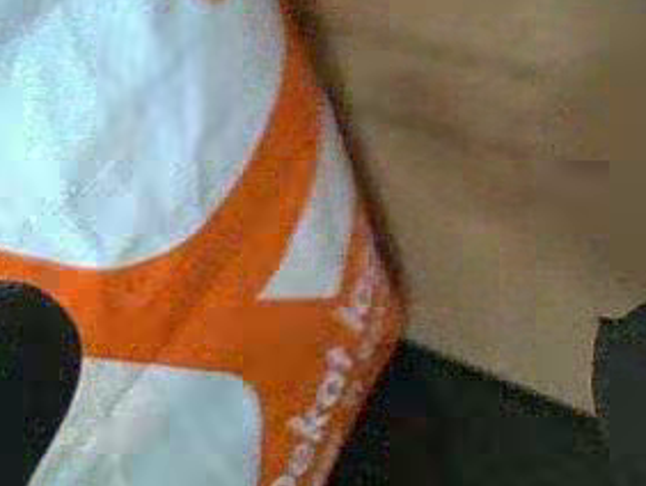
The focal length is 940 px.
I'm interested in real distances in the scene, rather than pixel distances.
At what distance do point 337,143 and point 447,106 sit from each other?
38mm

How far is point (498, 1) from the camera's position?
0.759ft

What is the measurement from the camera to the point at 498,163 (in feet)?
0.903

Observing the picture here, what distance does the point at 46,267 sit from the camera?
0.672 ft

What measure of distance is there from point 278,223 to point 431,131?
0.057m

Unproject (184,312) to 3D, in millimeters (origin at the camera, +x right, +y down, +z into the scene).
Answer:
(-36, 18, 241)

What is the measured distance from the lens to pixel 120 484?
0.241 metres

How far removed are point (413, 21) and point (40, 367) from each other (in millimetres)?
188

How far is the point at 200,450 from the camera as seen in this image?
0.261 m

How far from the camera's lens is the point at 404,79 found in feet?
0.904

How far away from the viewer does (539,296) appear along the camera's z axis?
30.8cm

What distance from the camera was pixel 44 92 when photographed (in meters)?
0.194

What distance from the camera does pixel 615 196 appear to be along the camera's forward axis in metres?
0.254

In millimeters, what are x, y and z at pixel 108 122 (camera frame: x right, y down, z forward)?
(-48, -27, 208)

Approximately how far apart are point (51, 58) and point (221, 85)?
5.1 cm

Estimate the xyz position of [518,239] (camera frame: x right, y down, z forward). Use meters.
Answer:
(0.060, -0.001, 0.295)

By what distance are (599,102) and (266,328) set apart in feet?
0.353

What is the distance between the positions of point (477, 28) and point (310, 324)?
0.327 ft

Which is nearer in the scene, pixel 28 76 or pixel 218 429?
pixel 28 76

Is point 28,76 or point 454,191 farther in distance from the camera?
point 454,191
